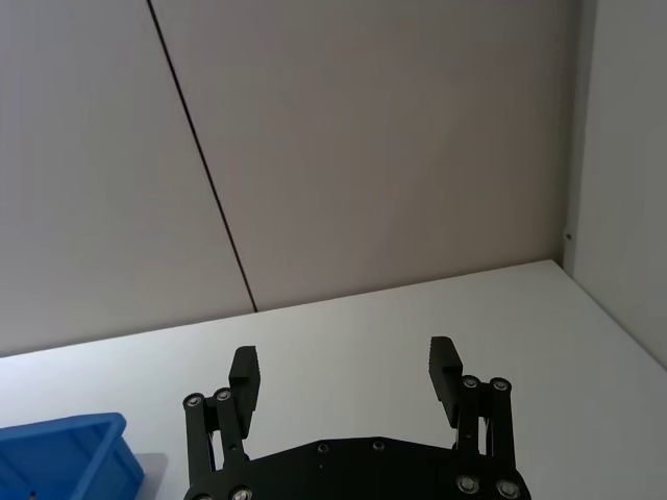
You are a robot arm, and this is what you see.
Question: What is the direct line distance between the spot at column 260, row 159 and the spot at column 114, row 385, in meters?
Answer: About 0.332 meters.

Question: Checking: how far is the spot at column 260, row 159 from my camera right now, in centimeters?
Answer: Close to 49.0 centimeters.

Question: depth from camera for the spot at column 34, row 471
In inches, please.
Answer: The spot at column 34, row 471 sits about 15.0 inches away.

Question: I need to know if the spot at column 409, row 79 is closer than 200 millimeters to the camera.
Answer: No

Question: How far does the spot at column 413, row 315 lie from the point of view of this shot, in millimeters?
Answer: The depth is 513 millimeters.

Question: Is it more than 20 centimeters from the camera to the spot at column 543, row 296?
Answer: Yes

